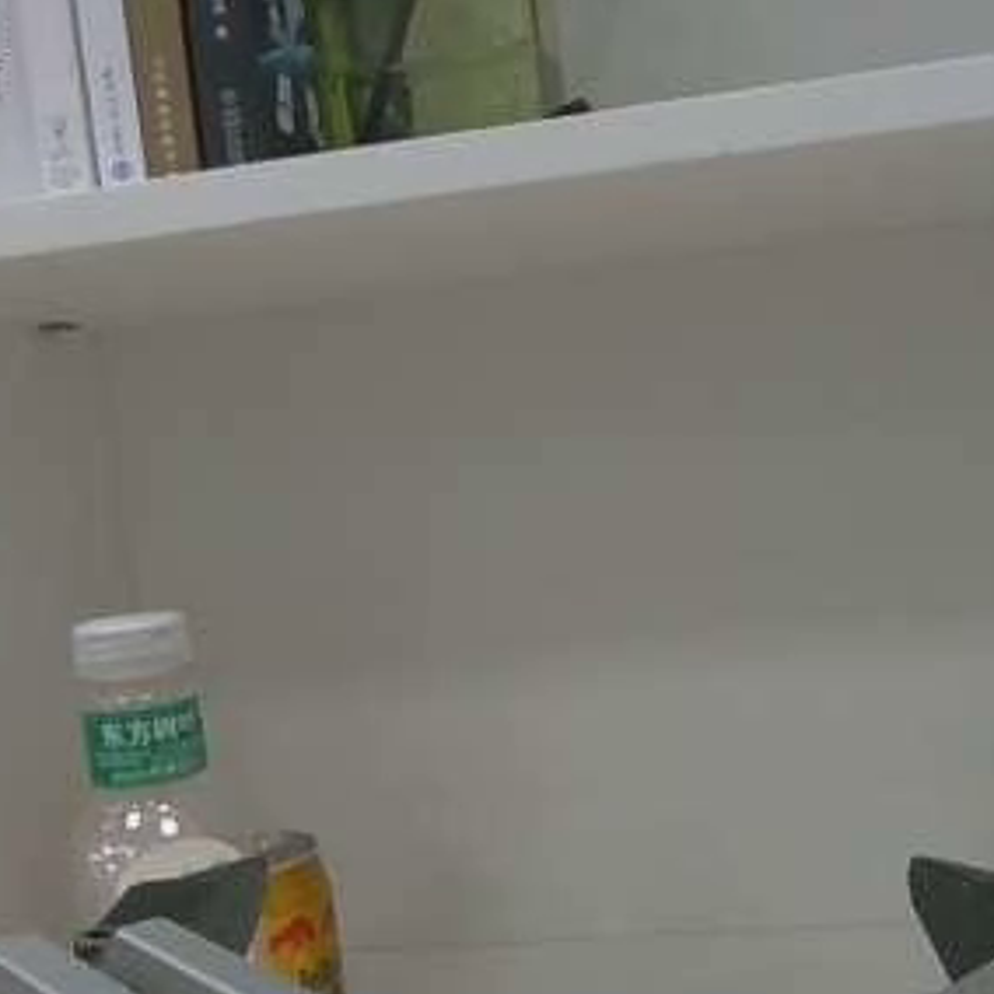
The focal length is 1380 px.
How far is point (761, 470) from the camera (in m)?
0.644
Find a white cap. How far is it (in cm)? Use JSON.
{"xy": [120, 645], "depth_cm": 47.5}
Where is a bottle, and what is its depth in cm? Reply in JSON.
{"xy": [439, 43], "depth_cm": 52.8}
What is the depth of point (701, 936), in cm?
66.9
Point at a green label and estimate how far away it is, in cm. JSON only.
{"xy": [152, 743], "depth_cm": 47.5}
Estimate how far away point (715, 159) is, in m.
0.413
